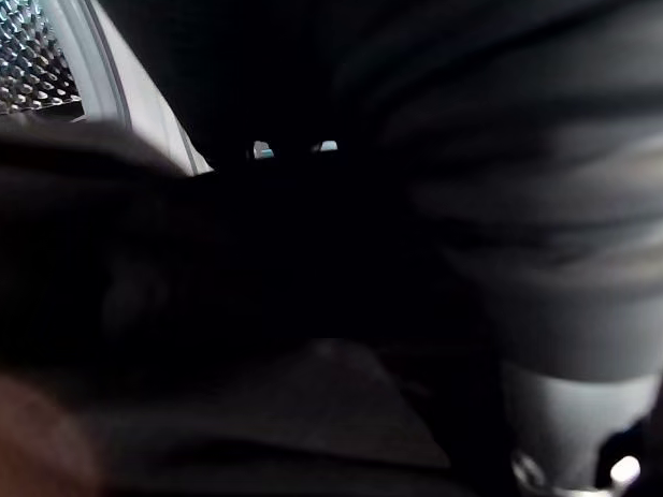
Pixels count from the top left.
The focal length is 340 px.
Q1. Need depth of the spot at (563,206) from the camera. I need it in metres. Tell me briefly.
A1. From the viewpoint of this photo, the spot at (563,206) is 0.065 metres away.

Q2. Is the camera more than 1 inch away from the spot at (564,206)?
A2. Yes.

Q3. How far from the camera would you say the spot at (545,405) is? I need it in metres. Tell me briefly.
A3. From where the picture was taken, the spot at (545,405) is about 0.058 metres away.

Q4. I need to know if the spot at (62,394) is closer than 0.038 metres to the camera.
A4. No.

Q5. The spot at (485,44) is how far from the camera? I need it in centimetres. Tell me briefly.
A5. The spot at (485,44) lies at roughly 6.9 centimetres from the camera.

